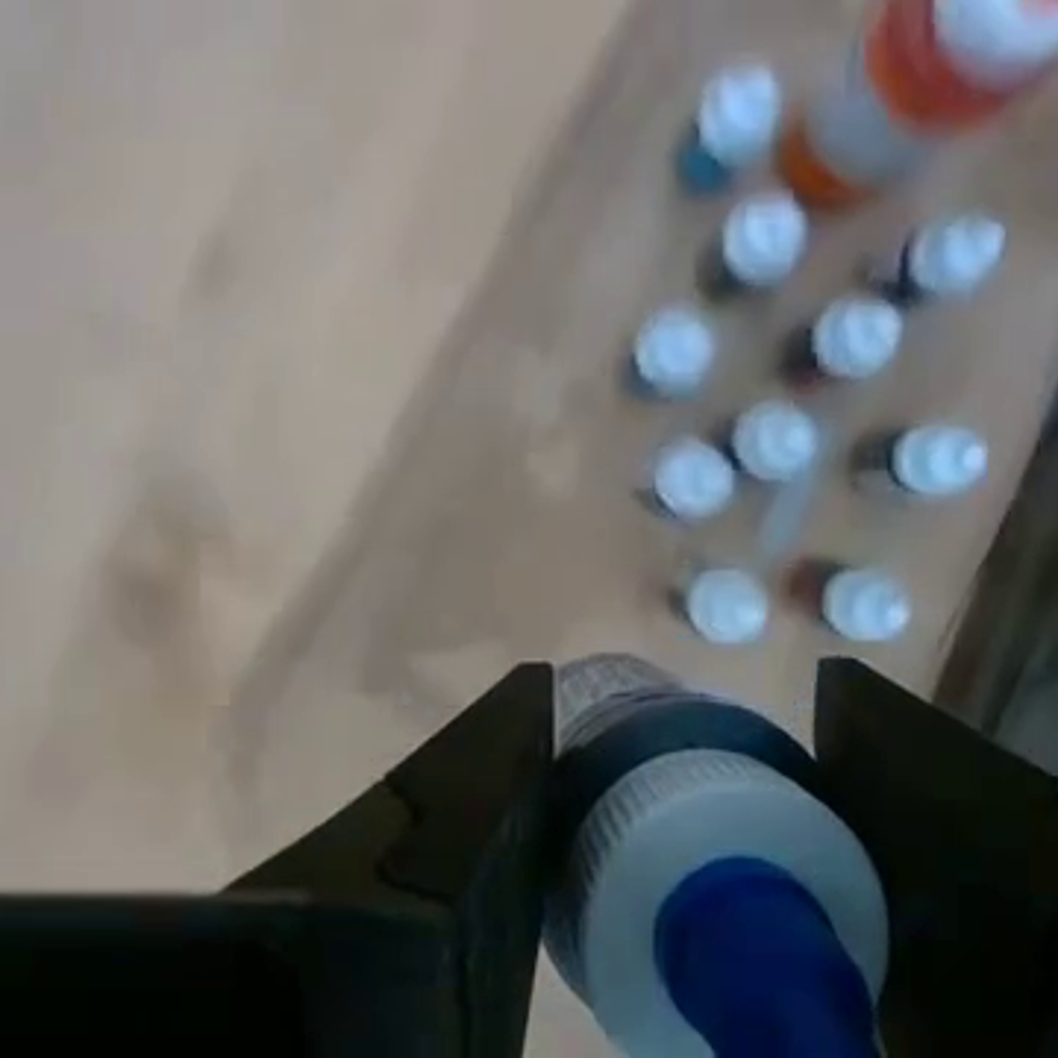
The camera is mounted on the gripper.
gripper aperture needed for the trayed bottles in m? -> 0.022
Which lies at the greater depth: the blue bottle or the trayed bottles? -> trayed bottles
